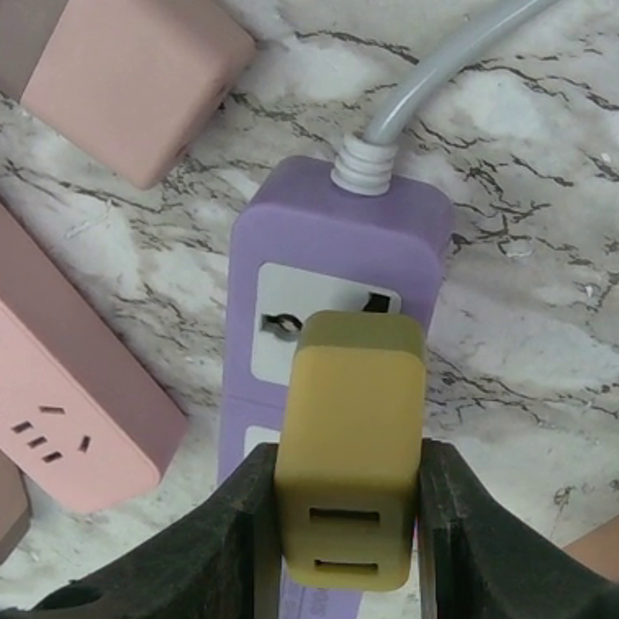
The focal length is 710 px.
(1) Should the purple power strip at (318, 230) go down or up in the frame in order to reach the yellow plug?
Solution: down
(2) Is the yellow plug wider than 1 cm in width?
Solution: yes
